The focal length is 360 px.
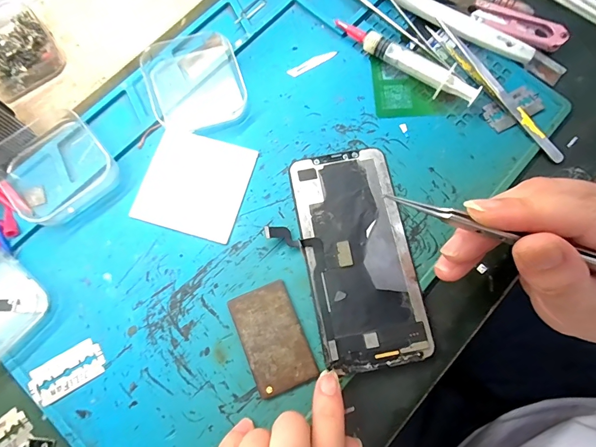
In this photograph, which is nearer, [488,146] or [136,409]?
[136,409]

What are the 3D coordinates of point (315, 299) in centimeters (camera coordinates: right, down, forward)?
(1.1, 4.7, 22.2)

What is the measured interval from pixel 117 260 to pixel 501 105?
28.1 cm

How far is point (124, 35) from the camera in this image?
10.88 inches

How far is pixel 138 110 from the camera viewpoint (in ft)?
0.822

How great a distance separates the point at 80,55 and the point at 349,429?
0.320 metres

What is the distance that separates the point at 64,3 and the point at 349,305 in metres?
0.313

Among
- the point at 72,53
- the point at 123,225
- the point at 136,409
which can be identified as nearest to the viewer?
the point at 136,409

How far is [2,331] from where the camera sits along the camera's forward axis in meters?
0.215

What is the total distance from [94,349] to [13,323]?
51 millimetres

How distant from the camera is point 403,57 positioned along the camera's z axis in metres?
0.251

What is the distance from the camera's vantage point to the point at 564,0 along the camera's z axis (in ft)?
0.873

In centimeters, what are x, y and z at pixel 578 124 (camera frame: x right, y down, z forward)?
(19.6, -6.9, 25.0)

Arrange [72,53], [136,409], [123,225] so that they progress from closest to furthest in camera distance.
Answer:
[136,409]
[123,225]
[72,53]

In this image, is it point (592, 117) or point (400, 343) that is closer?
point (400, 343)

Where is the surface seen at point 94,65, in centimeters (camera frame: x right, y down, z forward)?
(-15.3, -11.9, 26.9)

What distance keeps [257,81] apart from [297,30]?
5.2 centimetres

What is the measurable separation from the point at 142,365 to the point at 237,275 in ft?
0.253

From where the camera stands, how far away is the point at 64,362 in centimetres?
21.4

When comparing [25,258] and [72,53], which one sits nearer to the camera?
[25,258]

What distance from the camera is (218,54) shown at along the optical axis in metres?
0.261

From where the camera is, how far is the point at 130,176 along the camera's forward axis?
0.791 feet

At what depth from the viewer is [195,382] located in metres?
0.213
